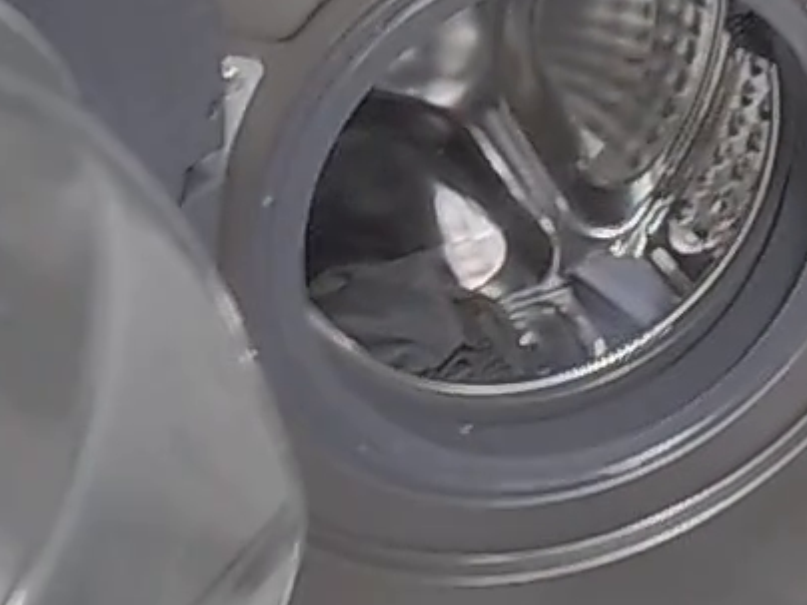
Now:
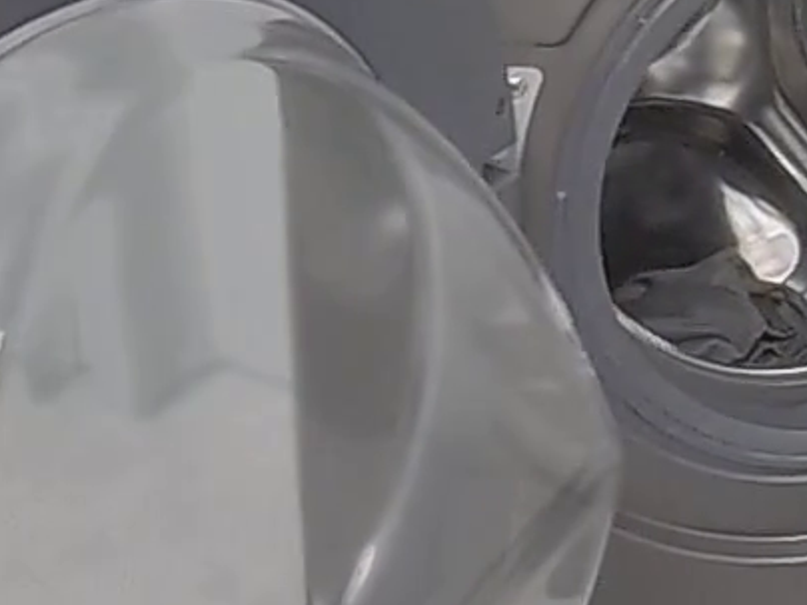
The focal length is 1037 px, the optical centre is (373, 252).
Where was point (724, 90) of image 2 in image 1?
[448, 88]
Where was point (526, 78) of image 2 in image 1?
[244, 72]
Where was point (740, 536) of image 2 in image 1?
[419, 555]
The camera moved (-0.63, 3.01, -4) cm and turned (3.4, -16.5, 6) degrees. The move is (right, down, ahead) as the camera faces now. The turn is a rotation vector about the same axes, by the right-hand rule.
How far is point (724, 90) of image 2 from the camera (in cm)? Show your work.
Same point in image 1: (448, 88)
Lens distortion: too large to triangulate
Estimated depth ≈ 77.7 cm
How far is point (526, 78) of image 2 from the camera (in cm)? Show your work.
Same point in image 1: (244, 72)
Lens distortion: small
With the camera's turn undone = (244, 72) rotated by (-3.4, 16.5, -6) degrees = (529, 133)
Parallax in y = 133 - 78 = 55 px
Pixels from centre = 133 - 252 = -119 px
Depth = (focal length × move down - pixels from centre × move ahead) / parallax = (1037 × 3.01 - (-119) × (-4)) / 55 = (3121.37 - 476) / 55 = 2645.37 / 55 = 48.1 cm
